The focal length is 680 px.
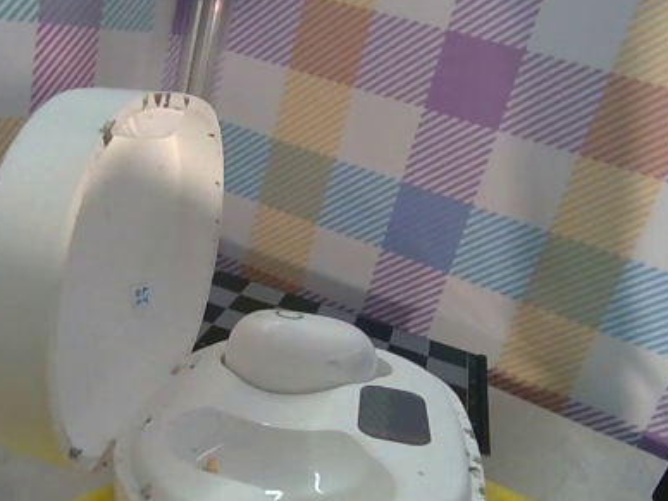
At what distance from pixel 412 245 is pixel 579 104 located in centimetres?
24.1

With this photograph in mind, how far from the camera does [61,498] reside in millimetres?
427

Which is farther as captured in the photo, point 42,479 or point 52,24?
point 52,24

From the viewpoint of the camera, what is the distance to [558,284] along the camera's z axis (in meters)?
0.77

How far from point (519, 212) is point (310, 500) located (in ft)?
2.45

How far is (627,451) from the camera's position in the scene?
681 mm

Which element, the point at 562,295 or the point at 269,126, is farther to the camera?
the point at 269,126

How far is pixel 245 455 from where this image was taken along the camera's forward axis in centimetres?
6.4

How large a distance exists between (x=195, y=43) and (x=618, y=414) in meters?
0.67

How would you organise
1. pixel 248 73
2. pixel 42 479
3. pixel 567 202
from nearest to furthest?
1. pixel 42 479
2. pixel 567 202
3. pixel 248 73

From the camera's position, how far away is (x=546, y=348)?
31.16 inches

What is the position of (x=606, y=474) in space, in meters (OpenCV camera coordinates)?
(0.252, 0.208, 0.632)

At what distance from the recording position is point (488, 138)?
30.26 inches

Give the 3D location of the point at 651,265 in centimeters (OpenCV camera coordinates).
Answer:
(33.7, 1.7, 73.4)

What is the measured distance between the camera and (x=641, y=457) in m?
0.68

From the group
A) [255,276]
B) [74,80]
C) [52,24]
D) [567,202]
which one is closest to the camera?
[52,24]

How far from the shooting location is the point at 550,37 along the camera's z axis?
2.373 ft

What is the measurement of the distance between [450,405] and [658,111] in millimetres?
712

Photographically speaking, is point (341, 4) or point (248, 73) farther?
point (248, 73)

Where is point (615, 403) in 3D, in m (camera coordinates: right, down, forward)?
(0.317, 0.174, 0.774)

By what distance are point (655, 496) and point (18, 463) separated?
39.6cm

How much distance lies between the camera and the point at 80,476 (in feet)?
1.48
